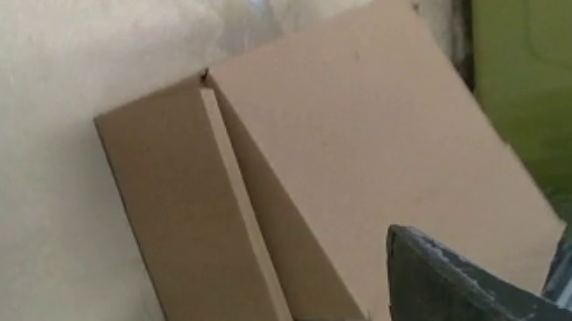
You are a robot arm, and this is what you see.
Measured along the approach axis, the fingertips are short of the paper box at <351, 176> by 2.5 in.
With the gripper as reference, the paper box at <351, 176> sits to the right.
